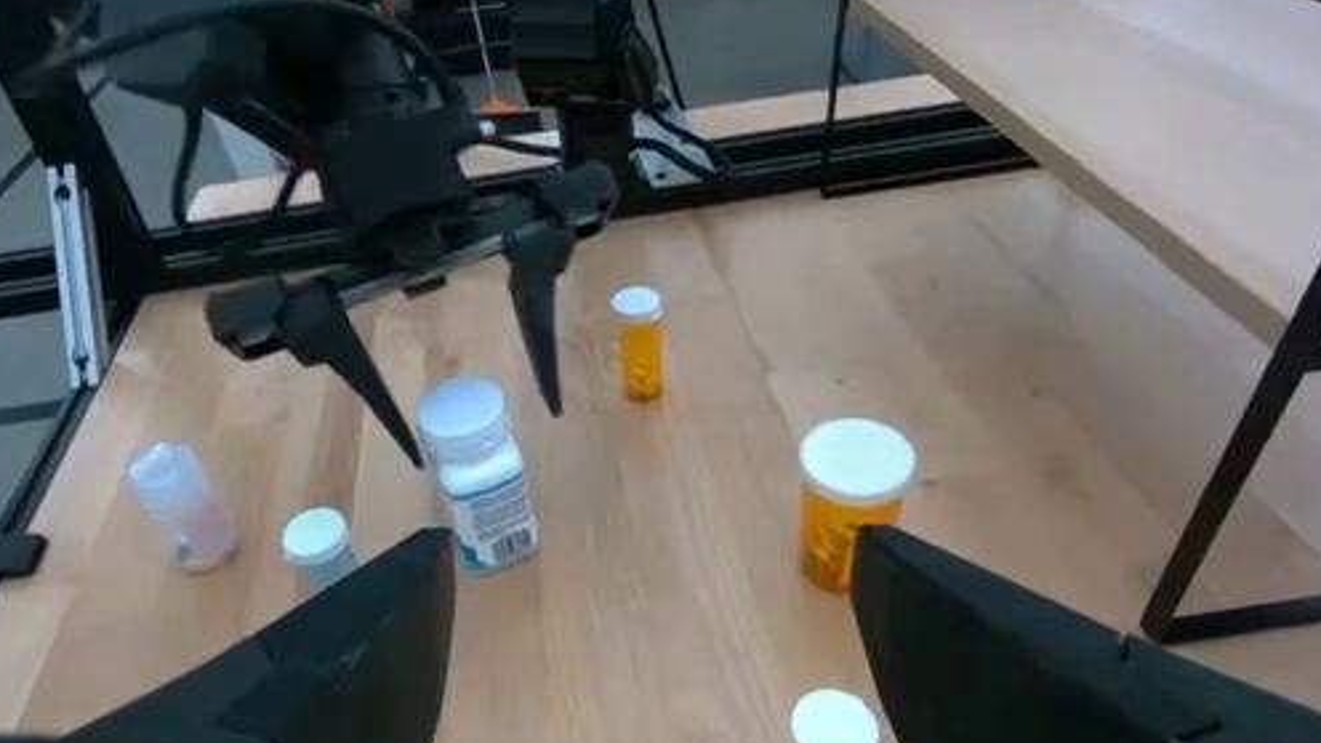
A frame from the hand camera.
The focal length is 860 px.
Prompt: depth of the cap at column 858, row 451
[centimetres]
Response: 34.6

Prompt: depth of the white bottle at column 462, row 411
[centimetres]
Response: 36.6

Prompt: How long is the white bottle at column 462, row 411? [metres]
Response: 0.088

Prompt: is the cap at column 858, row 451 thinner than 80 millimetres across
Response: Yes

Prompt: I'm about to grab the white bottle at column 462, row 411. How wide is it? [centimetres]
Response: 3.5

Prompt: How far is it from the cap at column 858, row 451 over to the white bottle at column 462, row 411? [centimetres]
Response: 16.5

